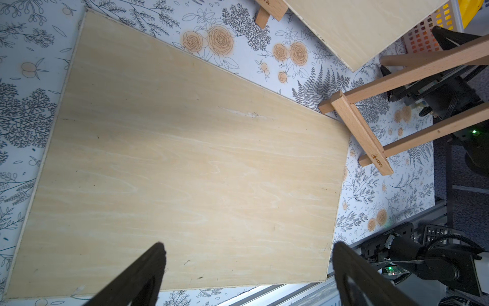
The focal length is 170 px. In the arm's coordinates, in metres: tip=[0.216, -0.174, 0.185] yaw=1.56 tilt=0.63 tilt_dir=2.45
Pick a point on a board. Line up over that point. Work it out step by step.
Board: at (186, 160)
Where the gripper would land: (198, 190)
Error right in the picture ≈ -0.017 m
Error up in the picture ≈ 0.042 m
Picture right, in the arm's axes = (cos(yaw), sin(yaw)) = (cos(1.56), sin(1.56)) = (0.011, 1.000)
Picture up, in the arm's axes = (-sin(yaw), cos(yaw)) = (-1.000, 0.011)
Move = error right × picture right + error up × picture up = -0.017 × (0.011, 1.000) + 0.042 × (-1.000, 0.011) = (-0.042, -0.017) m
Target = tip + move = (0.216, -0.174) + (-0.042, -0.017) = (0.174, -0.191) m
Distance to move = √((-0.042)² + (-0.017)²) = 0.045 m
Already lined up (within 0.02 m)? 0.045 ≥ 0.02, so no
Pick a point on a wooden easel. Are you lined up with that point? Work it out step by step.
Wooden easel: at (423, 65)
Where the gripper would land: (198, 190)
Error right in the picture ≈ 0.281 m
Error up in the picture ≈ 0.163 m
Picture right, in the arm's axes = (cos(yaw), sin(yaw)) = (cos(1.56), sin(1.56)) = (0.011, 1.000)
Picture up, in the arm's axes = (-sin(yaw), cos(yaw)) = (-1.000, 0.011)
Move = error right × picture right + error up × picture up = 0.281 × (0.011, 1.000) + 0.163 × (-1.000, 0.011) = (-0.160, 0.283) m
Target = tip + move = (0.216, -0.174) + (-0.160, 0.283) = (0.056, 0.109) m
Distance to move = √((-0.160)² + 0.283²) = 0.325 m
Lined up (within 0.02 m)? 0.325 ≥ 0.02, so no
